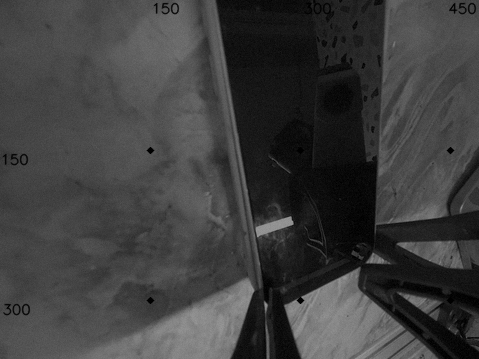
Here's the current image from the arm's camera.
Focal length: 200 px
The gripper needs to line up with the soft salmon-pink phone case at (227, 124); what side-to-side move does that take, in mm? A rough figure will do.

Left by 15 mm

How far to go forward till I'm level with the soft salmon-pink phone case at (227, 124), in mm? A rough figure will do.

17 mm

